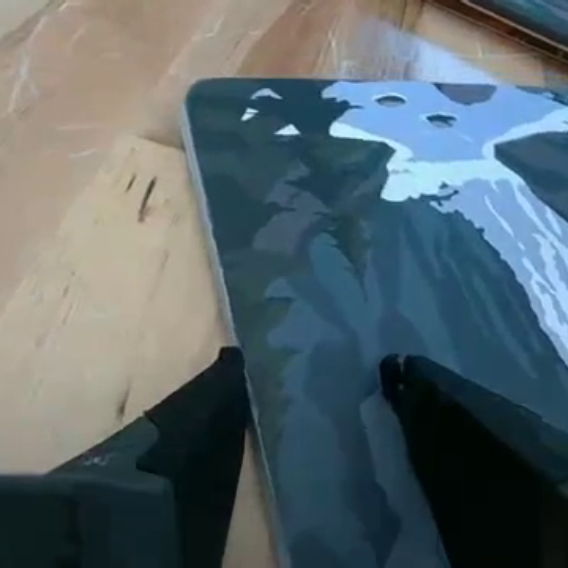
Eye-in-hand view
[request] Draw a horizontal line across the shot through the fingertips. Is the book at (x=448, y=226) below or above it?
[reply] Above
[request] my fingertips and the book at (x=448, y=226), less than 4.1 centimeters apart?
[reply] Nope
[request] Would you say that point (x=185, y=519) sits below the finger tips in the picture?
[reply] Yep
